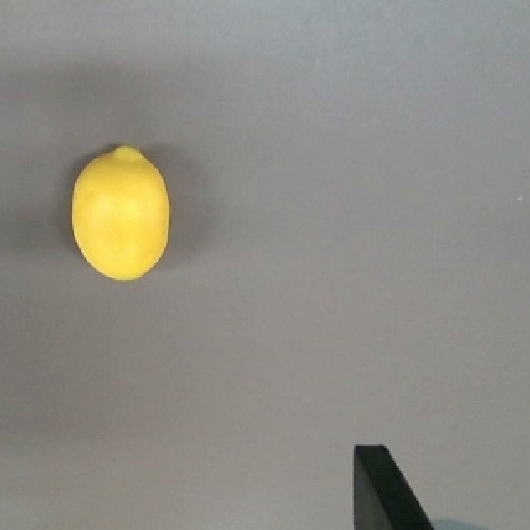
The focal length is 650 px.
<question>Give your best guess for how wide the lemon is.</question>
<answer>64 millimetres.</answer>
